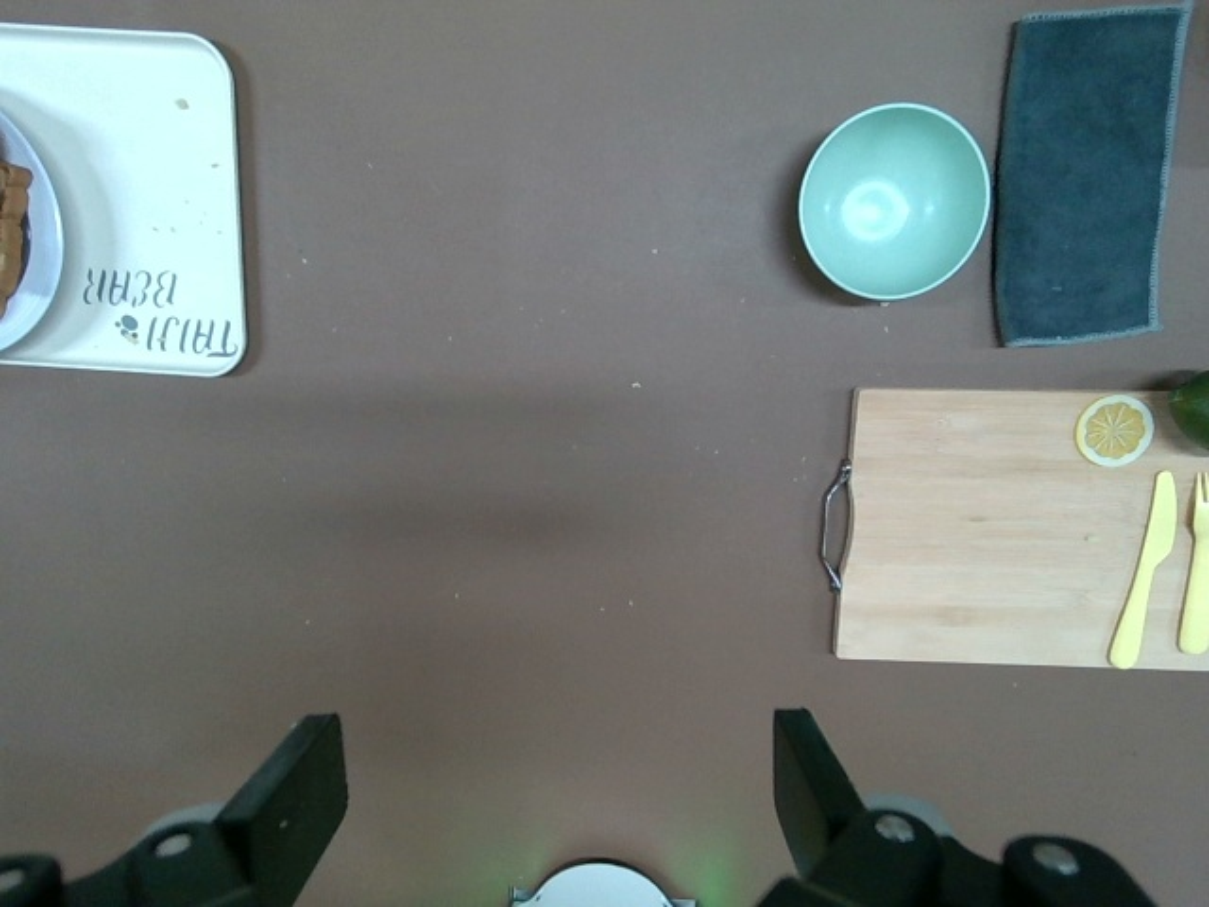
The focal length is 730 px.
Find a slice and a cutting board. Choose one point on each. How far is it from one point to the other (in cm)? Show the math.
Slice: at (1115, 429), depth ≈ 58.3 cm
Cutting board: at (992, 556), depth ≈ 61.3 cm
Gap in the image plane ≈ 13.5 cm
Depth gap = 61.3 - 58.3 = 3.0 cm
Total distance = sqrt(gap in the image plane^2 + depth gap^2) = sqrt(13.5^2 + 3.0^2) = 13.8 cm
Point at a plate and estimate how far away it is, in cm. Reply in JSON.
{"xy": [44, 227], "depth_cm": 59.6}
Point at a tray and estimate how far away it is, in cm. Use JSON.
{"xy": [123, 112], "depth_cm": 58.5}
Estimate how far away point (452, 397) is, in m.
0.620
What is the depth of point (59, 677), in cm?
70.5
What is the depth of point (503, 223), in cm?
58.7
